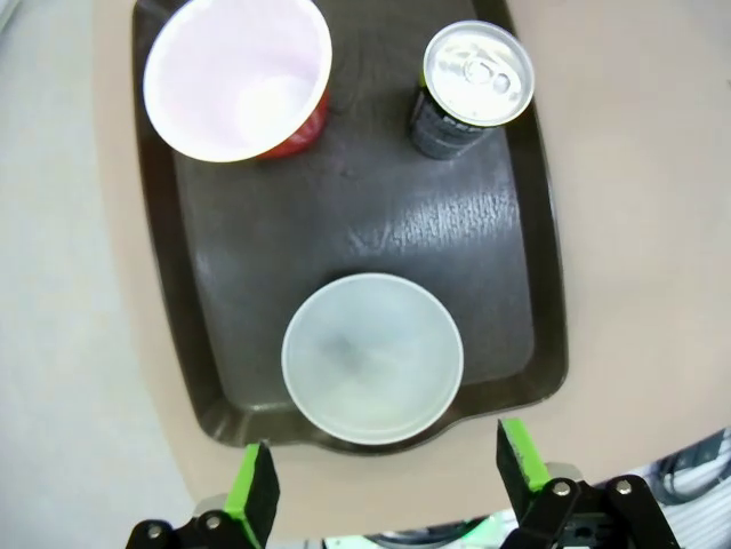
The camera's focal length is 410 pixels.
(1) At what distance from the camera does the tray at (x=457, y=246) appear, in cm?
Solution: 29.8 cm
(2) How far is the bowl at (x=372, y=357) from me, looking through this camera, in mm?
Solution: 301 mm
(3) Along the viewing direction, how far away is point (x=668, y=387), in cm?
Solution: 34.6 cm
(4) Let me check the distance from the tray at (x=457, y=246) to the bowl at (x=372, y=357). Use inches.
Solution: 4.0 in
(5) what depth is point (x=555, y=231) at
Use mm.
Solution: 279 mm
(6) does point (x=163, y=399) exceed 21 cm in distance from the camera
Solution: Yes
